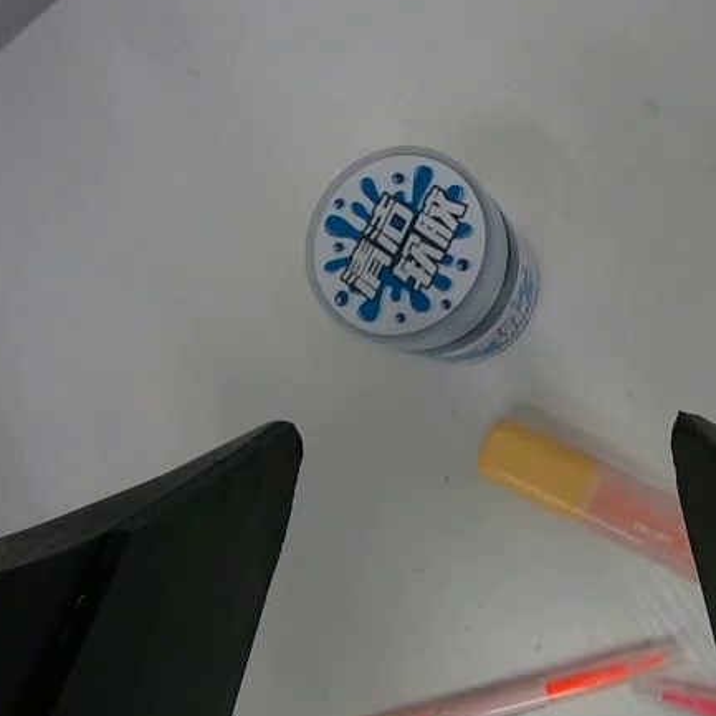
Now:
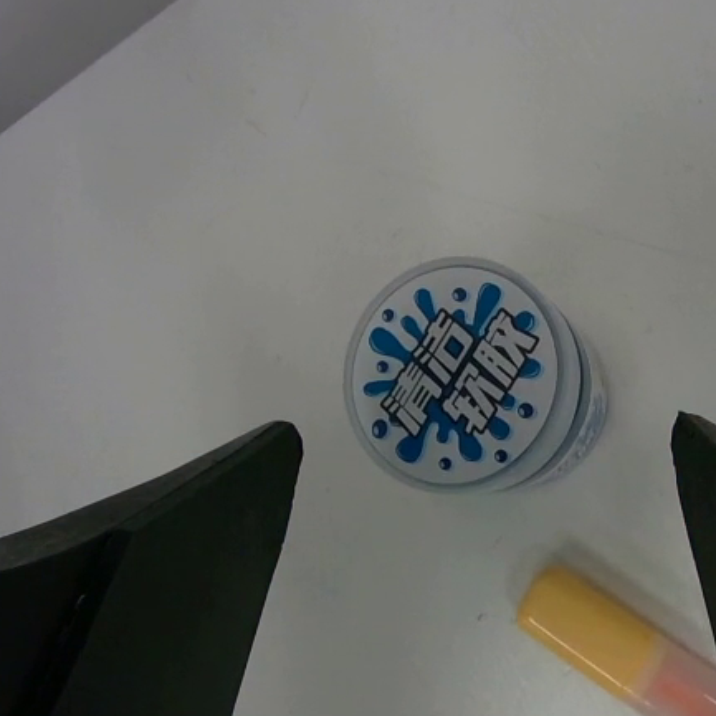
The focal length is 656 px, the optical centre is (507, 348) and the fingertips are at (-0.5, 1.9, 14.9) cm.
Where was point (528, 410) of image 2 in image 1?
[464, 264]
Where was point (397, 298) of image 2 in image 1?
[345, 188]
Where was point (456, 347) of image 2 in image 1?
[399, 222]
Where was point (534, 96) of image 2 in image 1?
[451, 21]
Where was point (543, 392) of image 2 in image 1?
[475, 248]
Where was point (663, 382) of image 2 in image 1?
[584, 259]
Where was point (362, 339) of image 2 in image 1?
[319, 226]
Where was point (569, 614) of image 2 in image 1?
[521, 455]
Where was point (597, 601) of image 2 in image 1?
[544, 443]
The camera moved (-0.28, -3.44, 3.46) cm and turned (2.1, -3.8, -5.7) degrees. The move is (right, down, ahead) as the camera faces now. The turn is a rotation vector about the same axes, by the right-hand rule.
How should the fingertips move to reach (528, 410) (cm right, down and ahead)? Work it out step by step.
Match in image 1: (464, 264)
Lens distortion: small
Corrected for the turn = (464, 264) rotated by (-2.1, 3.8, 5.7) degrees = (515, 287)
Shift in y = 287 - 410 = -123 px
Pixels from centre = 287 - 348 = -61 px
Depth = (focal length * move down - pixels from centre * move ahead) / shift = (656 * (-3.44) - (-61) * 3.46) / (-123) = (-2256.64 - (-211.06)) / (-123) = -2045.58 / (-123) = 16.6 cm
Right of the camera = (x - centre x) * depth / focal length = (528 - 507) * 16.6 / 656 = 0.5 cm
Down from the camera = (y - centre y) * depth / focal length = (410 - 348) * 16.6 / 656 = 1.6 cm
From the fingertips = (right, down, depth) - fingertips = (0.5, 1.6, 16.6) - (-0.5, 1.9, 14.9) = (1.0, -0.3, 1.7) cm
Is that point where the fingertips would close? maybe
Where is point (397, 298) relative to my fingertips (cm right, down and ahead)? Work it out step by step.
Match in image 1: (345, 188)
Lens distortion: small
Corrected for the turn = (345, 188) rotated by (-2.1, 3.8, 5.7) degrees = (407, 202)
Shift in y = 202 - 298 = -96 px
Pixels from centre = 202 - 348 = -146 px
Depth = (focal length * move down - pixels from centre * move ahead) / shift = (656 * (-3.44) - (-146) * 3.46) / (-96) = (-2256.64 - (-505.16)) / (-96) = -1751.48 / (-96) = 18.2 cm
Right of the camera = (x - centre x) * depth / focal length = (397 - 507) * 18.2 / 656 = -3.1 cm
Down from the camera = (y - centre y) * depth / focal length = (298 - 348) * 18.2 / 656 = -1.4 cm
From the fingertips = (right, down, depth) - fingertips = (-3.1, -1.4, 18.2) - (-0.5, 1.9, 14.9) = (-2.6, -3.3, 3.3) cm
Is that point where the fingertips would close? no
